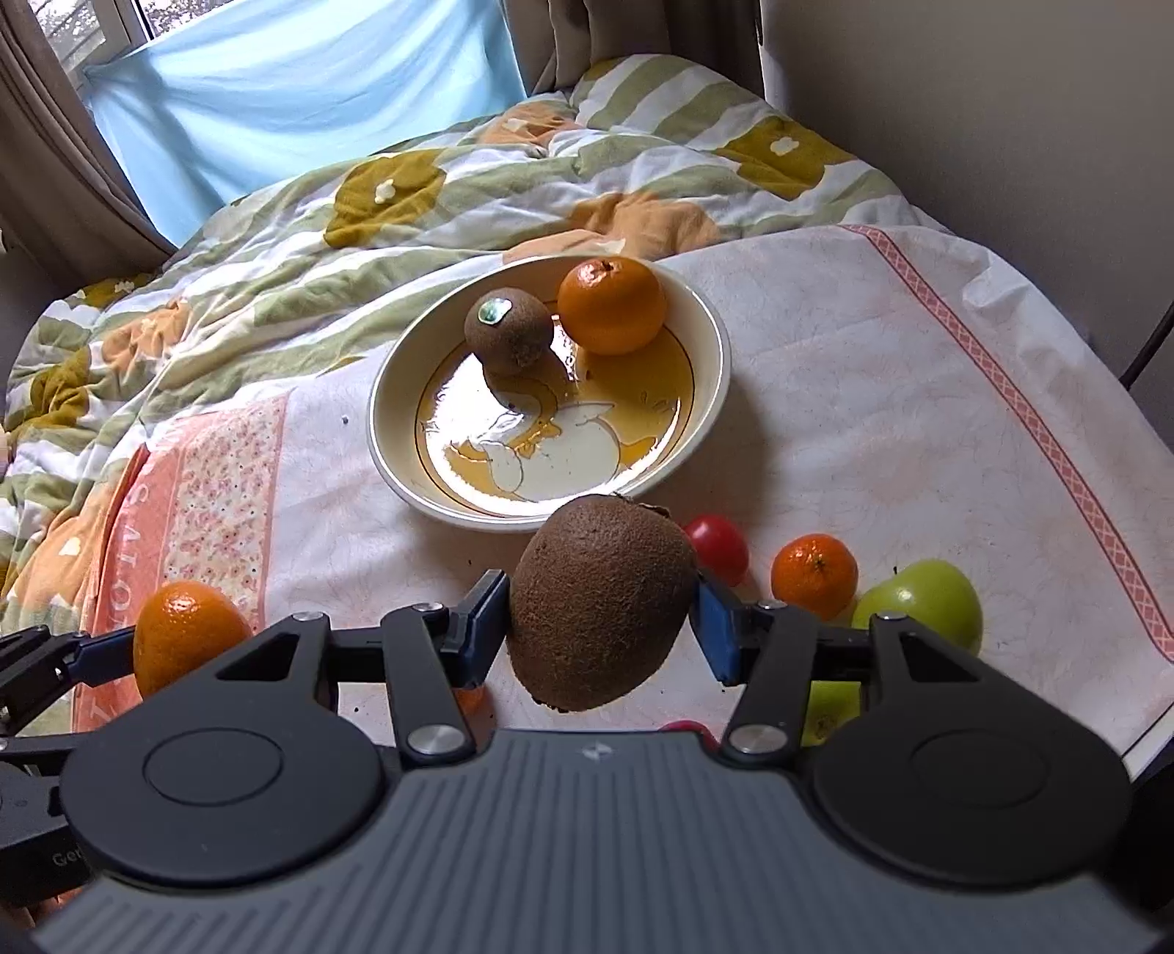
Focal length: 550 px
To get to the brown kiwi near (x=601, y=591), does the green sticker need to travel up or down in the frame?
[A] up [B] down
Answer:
B
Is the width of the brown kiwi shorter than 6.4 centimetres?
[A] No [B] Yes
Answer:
B
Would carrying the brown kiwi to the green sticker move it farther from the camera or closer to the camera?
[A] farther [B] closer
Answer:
A
